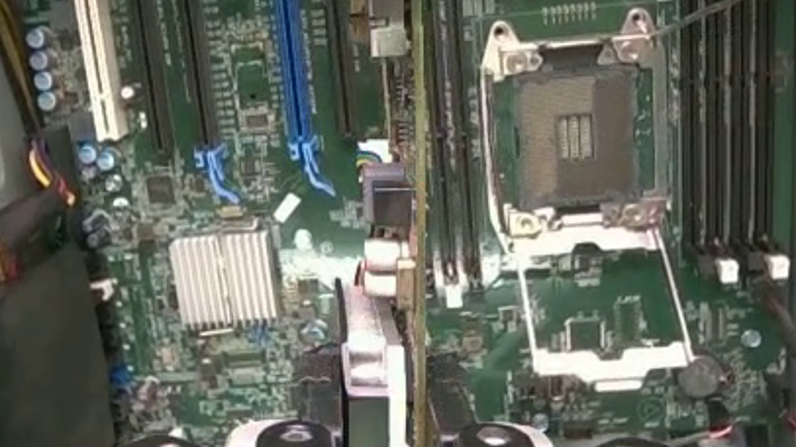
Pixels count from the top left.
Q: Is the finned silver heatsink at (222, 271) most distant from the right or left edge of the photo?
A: right
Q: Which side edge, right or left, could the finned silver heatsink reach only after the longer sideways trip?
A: right
